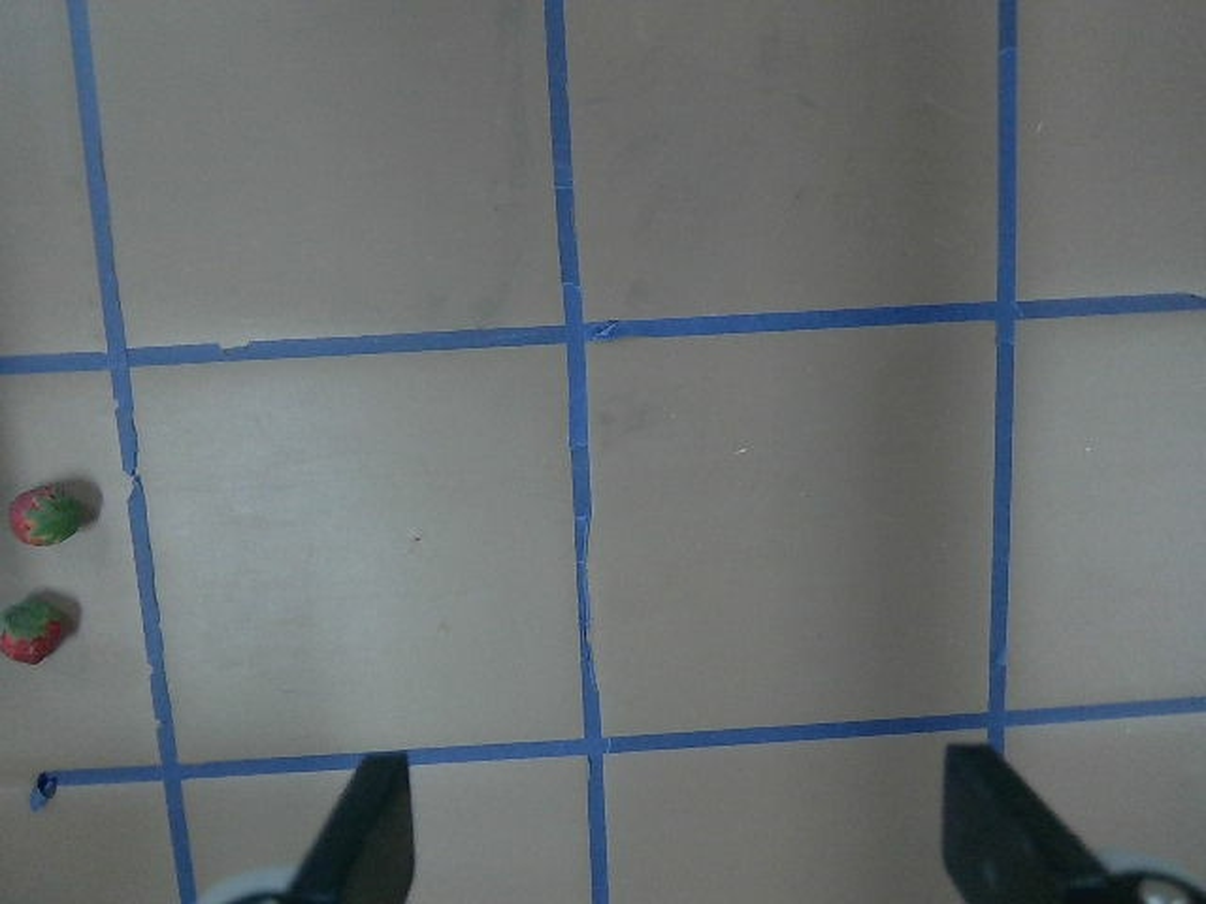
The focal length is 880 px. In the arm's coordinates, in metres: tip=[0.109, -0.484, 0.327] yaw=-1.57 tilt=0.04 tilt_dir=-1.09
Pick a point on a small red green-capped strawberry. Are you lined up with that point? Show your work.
Small red green-capped strawberry: pixel (44, 516)
Going straight down, the gripper lands at: (611, 509)
Gap right in the image ≈ -0.294 m
Gap up in the image ≈ 0.007 m
Image right, in the arm's axes = (cos(yaw), sin(yaw)) = (cos(-1.57), sin(-1.57)) = (0.001, -1.000)
Image up, in the arm's axes = (-sin(yaw), cos(yaw)) = (1.000, 0.001)
Move = gap right × image right + gap up × image up = -0.294 × (0.001, -1.000) + 0.007 × (1.000, 0.001) = (0.007, 0.294) m
New position = tip + move = (0.109, -0.484) + (0.007, 0.294) = (0.116, -0.190) m
Length of the move = √(0.007² + 0.294²) = 0.294 m
Lined up (within 0.02 m)? 0.294 ≥ 0.02, so no
